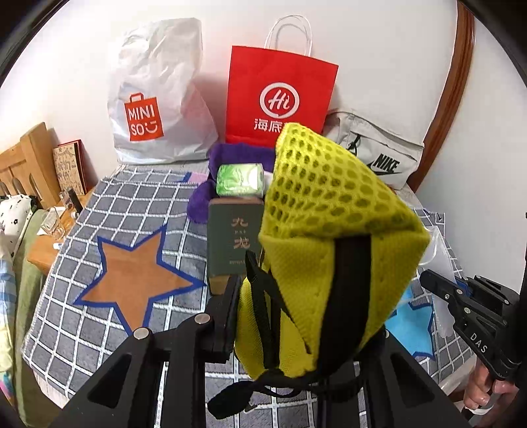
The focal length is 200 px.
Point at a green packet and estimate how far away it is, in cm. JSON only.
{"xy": [236, 178], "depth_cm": 32.3}
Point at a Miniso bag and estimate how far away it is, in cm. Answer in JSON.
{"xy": [161, 120], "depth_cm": 31.1}
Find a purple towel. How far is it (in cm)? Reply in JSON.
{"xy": [222, 153], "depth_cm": 42.7}
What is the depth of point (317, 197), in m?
0.057
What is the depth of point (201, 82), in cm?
41.2
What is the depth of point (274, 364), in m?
0.084
